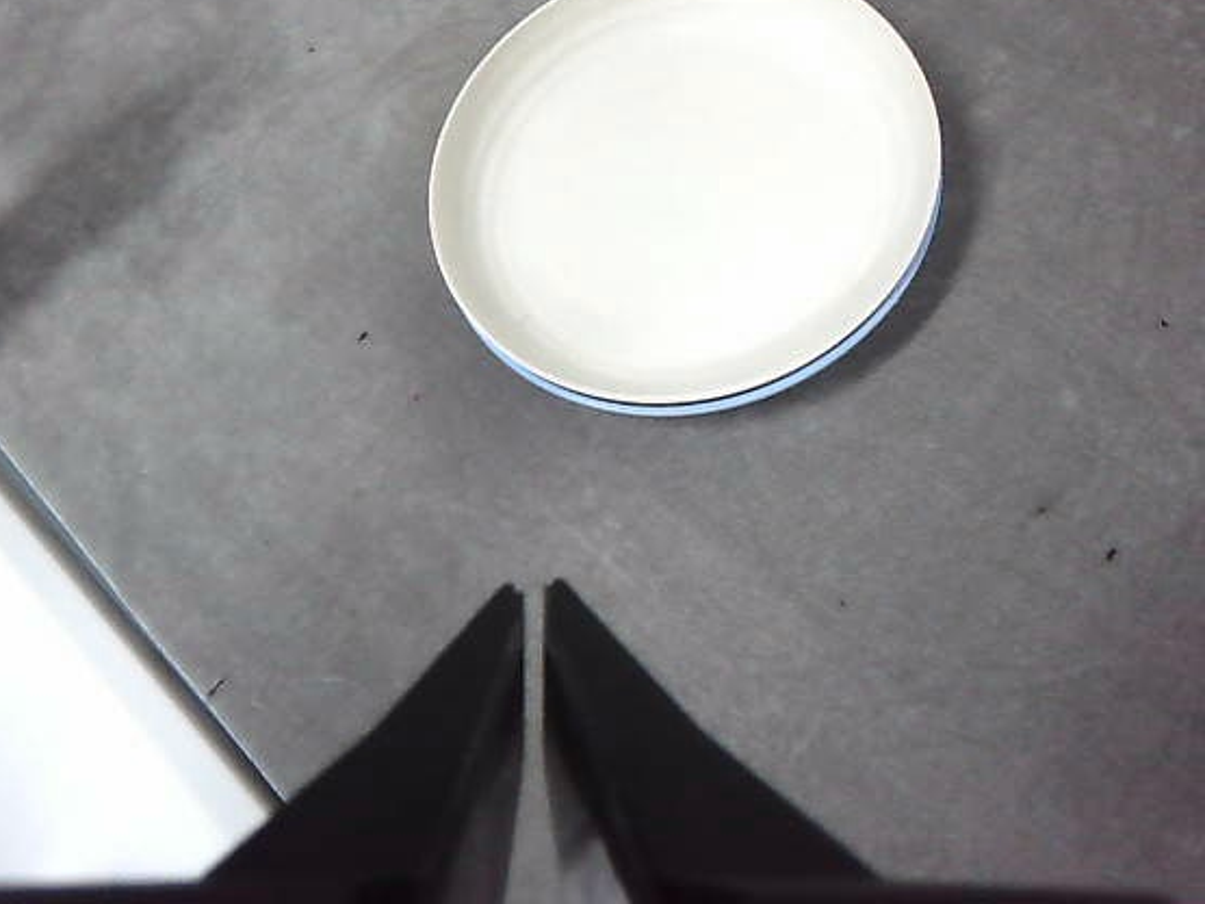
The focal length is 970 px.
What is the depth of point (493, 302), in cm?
40.7
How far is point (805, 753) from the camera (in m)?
0.323
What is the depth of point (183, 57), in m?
0.551
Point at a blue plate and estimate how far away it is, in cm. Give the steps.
Pixel: (685, 408)
Endpoints: (428, 185), (941, 185)
Size in pixels = 941 − 428 = 513 px
Physical size ≈ 20.6 cm
Distance from the camera = focal length × physical size ÷ size in pixels = 970 × 20.6 ÷ 513 = 39.0 cm
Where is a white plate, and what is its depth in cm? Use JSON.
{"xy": [690, 176], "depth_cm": 41.6}
